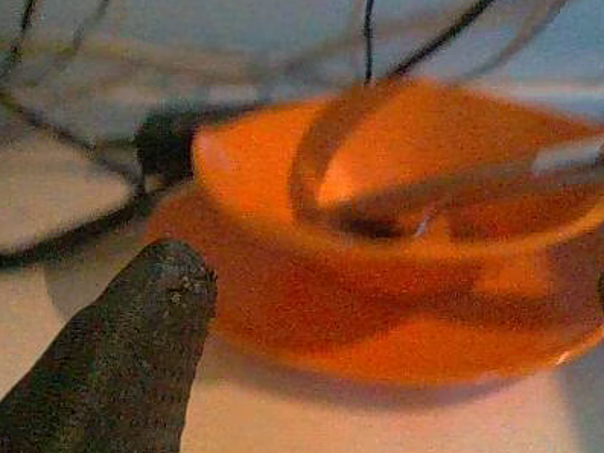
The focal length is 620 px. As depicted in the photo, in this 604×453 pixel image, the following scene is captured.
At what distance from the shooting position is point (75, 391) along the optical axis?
67 millimetres

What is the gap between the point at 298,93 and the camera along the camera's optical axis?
1.436ft

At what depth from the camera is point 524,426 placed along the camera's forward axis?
0.220 metres

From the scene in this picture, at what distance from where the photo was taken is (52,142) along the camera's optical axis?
461mm

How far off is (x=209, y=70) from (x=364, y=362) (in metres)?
0.273

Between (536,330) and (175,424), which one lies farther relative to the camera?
(536,330)

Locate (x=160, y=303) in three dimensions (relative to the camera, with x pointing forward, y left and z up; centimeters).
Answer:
(8.5, 1.9, -1.0)

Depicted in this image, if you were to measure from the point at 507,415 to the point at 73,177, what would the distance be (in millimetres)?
318

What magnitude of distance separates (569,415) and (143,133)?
0.996ft

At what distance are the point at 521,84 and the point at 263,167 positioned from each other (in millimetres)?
214

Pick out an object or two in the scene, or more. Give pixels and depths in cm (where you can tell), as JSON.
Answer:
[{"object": "orange plate", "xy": [384, 324], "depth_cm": 26.4}, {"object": "metal utensil", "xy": [502, 178]}]

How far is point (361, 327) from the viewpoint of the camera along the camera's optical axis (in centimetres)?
26.2

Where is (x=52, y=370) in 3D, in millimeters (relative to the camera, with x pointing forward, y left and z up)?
(70, 27, -16)

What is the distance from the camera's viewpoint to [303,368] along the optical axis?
0.241 metres

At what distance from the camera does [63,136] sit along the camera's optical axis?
1.502 ft

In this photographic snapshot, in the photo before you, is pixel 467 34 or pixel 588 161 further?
pixel 467 34

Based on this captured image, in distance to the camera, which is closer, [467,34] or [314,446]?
[314,446]

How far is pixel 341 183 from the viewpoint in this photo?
0.340 metres
